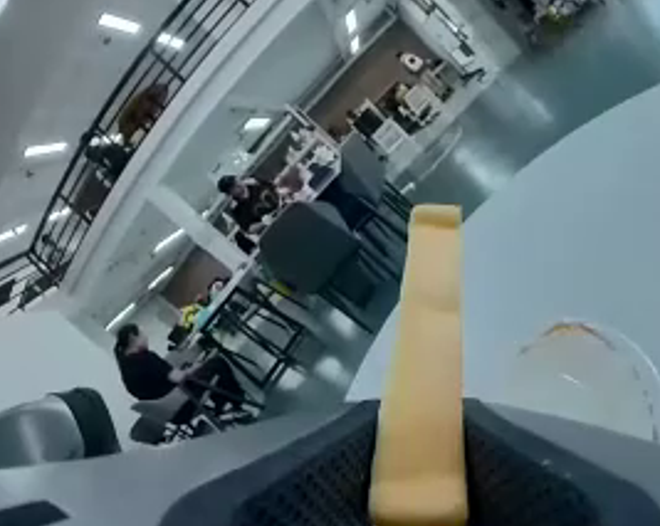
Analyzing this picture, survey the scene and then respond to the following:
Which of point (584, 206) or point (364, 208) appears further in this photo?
point (364, 208)

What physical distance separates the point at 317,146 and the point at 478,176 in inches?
94.95

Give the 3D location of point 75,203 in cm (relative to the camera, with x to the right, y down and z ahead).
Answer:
(-381.2, -78.1, 521.5)

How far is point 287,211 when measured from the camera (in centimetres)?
180.4

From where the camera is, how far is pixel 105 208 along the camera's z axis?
4.879 m

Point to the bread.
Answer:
[421,354]

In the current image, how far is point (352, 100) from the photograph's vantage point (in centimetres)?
604.6

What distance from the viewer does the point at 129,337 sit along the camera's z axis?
256.8cm

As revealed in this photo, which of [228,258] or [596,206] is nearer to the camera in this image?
[596,206]

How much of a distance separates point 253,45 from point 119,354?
3.591 metres

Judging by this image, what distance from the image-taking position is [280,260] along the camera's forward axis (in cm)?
187.4

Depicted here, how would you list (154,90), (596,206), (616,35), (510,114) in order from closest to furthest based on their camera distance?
(596,206) → (616,35) → (510,114) → (154,90)

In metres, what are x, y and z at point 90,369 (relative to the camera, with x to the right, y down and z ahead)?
(-2.342, 1.046, 3.459)

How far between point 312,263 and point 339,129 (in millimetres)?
4917

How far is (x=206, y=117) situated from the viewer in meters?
4.432

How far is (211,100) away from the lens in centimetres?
435.1

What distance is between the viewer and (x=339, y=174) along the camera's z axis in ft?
7.027

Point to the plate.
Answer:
(596, 376)

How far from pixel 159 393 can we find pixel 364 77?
555.0cm
